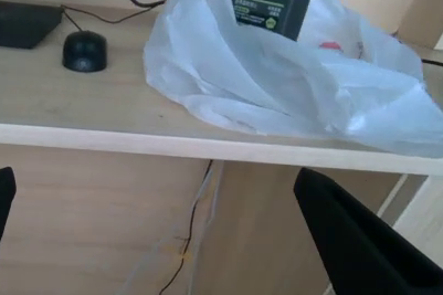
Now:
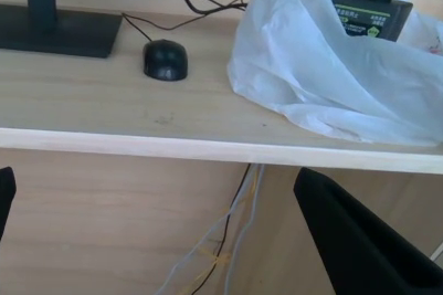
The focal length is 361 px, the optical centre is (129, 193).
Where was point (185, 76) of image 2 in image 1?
[103, 68]
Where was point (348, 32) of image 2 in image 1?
[244, 22]
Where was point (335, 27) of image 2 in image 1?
[228, 17]
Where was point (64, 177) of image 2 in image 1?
[25, 171]
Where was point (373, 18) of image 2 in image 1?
[270, 8]
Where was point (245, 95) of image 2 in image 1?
[155, 86]
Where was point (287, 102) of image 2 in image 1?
[189, 93]
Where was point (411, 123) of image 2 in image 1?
[297, 114]
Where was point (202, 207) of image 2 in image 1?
[166, 203]
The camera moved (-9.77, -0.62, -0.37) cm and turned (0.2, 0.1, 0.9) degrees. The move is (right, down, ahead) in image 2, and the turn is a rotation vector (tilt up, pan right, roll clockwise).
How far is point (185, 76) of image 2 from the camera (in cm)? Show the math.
Same point in image 1: (103, 68)
Lens distortion: small
Corrected for the turn = (103, 68) rotated by (-0.2, -0.1, -0.9) degrees = (100, 70)
Shift in x = 100 − 185 = -85 px
Pixels from centre = 100 − 129 = -29 px
Depth = (focal length × move right − pixels from centre × move ahead) / shift = (361 × (-9.77) − (-29) × (-0.37)) / (-85) = (-3526.97 − 10.73) / (-85) = -3537.7 / (-85) = 41.6 cm
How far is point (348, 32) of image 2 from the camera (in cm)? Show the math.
Same point in image 1: (244, 22)
Lens distortion: small
Corrected for the turn = (244, 22) rotated by (-0.2, -0.1, -0.9) degrees = (240, 22)
Shift in x = 240 − 348 = -108 px
Pixels from centre = 240 − 129 = 111 px
Depth = (focal length × move right − pixels from centre × move ahead) / shift = (361 × (-9.77) − 111 × (-0.37)) / (-108) = (-3526.97 − (-41.07)) / (-108) = -3485.9 / (-108) = 32.3 cm
